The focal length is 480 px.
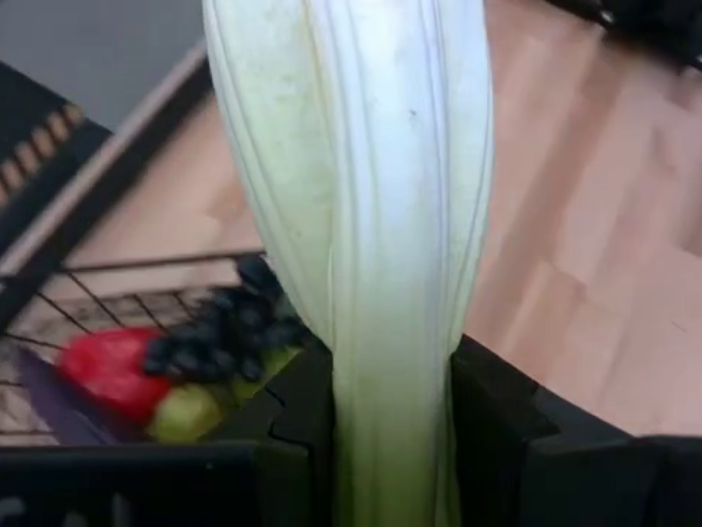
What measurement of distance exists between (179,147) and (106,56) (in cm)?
135.1

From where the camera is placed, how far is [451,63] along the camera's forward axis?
0.287ft

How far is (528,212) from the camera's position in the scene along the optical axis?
17.78 inches

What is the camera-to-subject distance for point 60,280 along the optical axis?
1.320 ft

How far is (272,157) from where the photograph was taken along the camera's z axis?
0.268 feet

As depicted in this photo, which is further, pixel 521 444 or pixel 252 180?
pixel 252 180

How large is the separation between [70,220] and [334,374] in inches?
16.31

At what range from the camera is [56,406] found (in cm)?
28.1

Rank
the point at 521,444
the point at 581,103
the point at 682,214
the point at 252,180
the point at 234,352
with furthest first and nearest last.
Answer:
1. the point at 581,103
2. the point at 682,214
3. the point at 234,352
4. the point at 252,180
5. the point at 521,444

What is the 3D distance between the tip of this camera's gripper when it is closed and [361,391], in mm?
32

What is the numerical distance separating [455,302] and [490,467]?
0.029 m

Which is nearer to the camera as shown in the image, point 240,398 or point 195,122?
point 240,398

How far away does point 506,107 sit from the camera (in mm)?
492

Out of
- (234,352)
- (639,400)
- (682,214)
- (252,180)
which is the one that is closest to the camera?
(252,180)

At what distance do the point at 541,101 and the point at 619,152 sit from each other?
3.66 inches

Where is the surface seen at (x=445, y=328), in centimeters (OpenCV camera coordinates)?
(1.7, 1.2, 8.5)

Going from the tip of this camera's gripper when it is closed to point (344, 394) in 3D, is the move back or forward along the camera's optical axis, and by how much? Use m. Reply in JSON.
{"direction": "back", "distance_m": 0.030}

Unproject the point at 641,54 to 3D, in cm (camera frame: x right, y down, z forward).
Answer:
(32.0, -23.0, 52.8)

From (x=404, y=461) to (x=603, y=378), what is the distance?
0.387m

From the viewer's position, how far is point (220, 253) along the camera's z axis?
41.9 cm

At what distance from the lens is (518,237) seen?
442 millimetres

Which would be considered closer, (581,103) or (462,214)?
(462,214)

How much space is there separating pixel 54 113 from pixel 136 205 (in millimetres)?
1284

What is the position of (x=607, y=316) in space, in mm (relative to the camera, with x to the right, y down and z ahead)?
(227, 47, 421)

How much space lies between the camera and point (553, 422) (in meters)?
0.064

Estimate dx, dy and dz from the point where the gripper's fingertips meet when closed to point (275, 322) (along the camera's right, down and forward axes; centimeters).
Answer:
(-5.1, 1.4, 16.5)

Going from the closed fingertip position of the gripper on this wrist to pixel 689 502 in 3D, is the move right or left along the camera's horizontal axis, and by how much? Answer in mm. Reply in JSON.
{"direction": "right", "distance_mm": 19}
